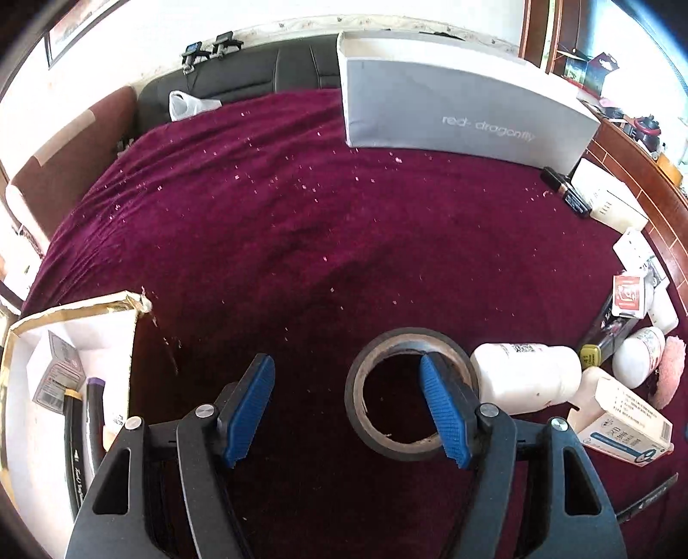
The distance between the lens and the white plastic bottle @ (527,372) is 86 mm.
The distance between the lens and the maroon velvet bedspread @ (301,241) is 165 mm.
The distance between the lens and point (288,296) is 143 mm.
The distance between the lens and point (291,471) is 95 mm.
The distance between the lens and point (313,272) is 152 mm.
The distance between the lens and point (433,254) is 158 mm.
